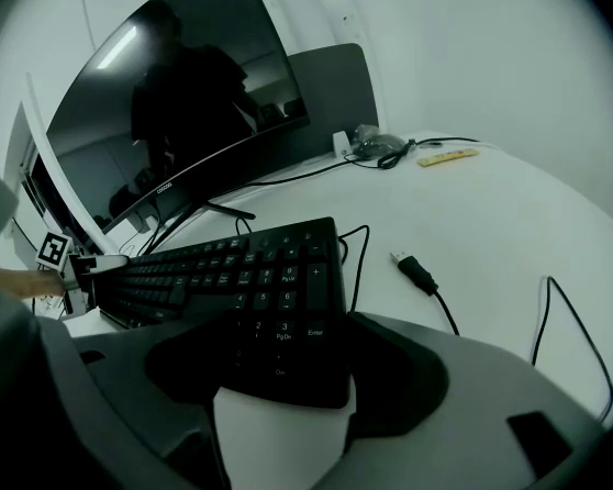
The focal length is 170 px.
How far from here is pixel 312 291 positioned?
0.351ft

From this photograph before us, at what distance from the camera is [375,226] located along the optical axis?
0.177 meters

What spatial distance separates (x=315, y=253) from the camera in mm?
120

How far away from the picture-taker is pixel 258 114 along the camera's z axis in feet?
0.712

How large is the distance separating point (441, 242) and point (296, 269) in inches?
5.44

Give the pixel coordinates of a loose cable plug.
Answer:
[412,268]

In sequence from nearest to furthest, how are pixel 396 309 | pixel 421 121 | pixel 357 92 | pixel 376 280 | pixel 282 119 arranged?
1. pixel 396 309
2. pixel 376 280
3. pixel 282 119
4. pixel 357 92
5. pixel 421 121

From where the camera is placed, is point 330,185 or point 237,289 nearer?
point 237,289

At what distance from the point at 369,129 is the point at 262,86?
8.94 inches

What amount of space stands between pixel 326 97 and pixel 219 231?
0.370 metres

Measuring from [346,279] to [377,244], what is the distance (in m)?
0.050

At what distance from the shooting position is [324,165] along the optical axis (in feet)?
1.139

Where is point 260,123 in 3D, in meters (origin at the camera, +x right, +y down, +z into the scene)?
(-0.072, -0.200, 0.227)

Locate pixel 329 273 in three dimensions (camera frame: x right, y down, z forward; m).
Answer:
(0.016, 0.019, 0.114)

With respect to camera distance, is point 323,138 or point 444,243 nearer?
point 444,243

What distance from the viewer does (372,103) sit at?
1.033 feet

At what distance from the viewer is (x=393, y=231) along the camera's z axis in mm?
165

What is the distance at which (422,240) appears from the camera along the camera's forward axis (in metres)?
0.146
